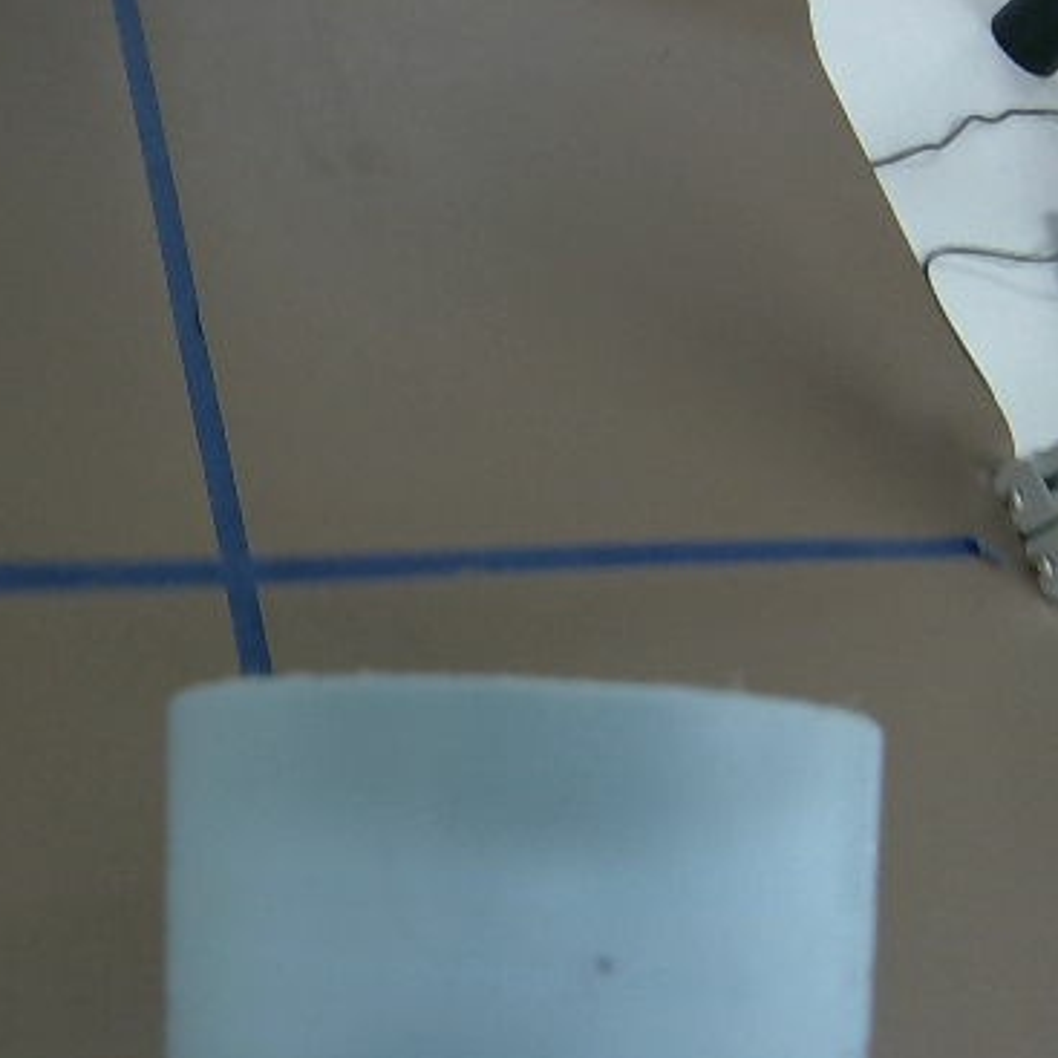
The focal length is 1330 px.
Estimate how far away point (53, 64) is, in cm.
47.3
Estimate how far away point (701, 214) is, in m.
0.604
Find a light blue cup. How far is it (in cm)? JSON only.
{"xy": [526, 944], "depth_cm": 8.1}
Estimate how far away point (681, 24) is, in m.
0.673
